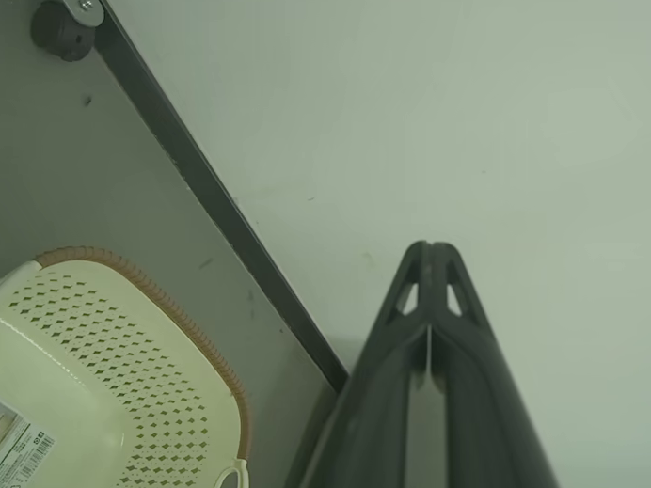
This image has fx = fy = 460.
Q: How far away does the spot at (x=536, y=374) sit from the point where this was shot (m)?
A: About 0.779 m.
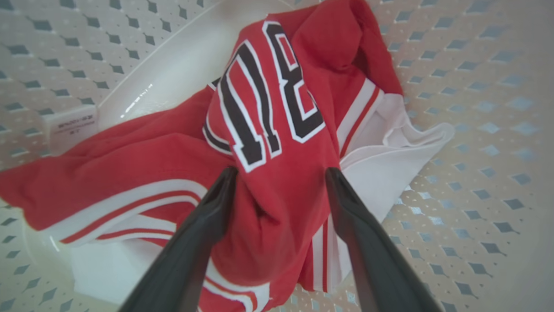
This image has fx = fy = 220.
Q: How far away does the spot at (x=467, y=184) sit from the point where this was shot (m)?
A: About 0.118 m.
